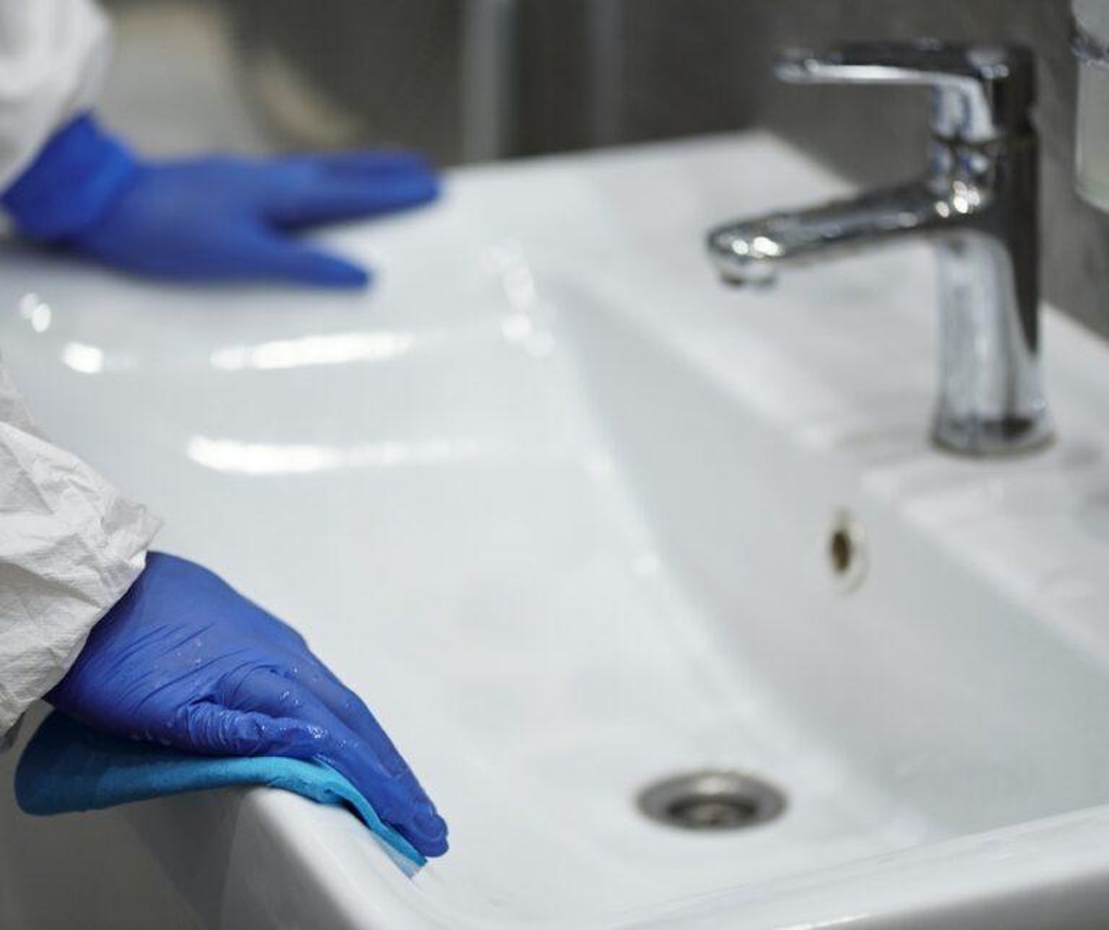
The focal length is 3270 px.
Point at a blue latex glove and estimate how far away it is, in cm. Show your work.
Pixel: (234, 691)
Opposite edges: (98, 624), (445, 823)
Size in the image = √((445 - 98)² + (823 - 624)²) = 400 px
Real size ≈ 15.5 cm
Depth = focal length · real size / size in the image = 3270 · 15.5 / 400 = 126.7 cm
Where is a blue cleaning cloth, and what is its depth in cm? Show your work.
Pixel: (163, 771)
Opposite edges: (19, 760), (423, 858)
Size in the image = √((423 - 19)² + (858 - 760)²) = 416 px
Real size ≈ 16.2 cm
Depth = focal length · real size / size in the image = 3270 · 16.2 / 416 = 127.3 cm
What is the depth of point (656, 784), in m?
1.492
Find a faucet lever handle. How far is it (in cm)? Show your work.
Pixel: (940, 68)
Opposite edges: (781, 57), (1033, 97)
Size in the image = √((1033 - 781)² + (97 - 57)²) = 255 px
Real size ≈ 11.3 cm
Depth = focal length · real size / size in the image = 3270 · 11.3 / 255 = 144.9 cm
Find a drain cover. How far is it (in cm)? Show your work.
Pixel: (712, 800)
Opposite edges: (638, 800), (784, 800)
Size in the image = 784 - 638 = 146 px
Real size ≈ 6.6 cm
Depth = focal length · real size / size in the image = 3270 · 6.6 / 146 = 147.8 cm
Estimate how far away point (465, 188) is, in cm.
185.0
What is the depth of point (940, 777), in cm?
143.3
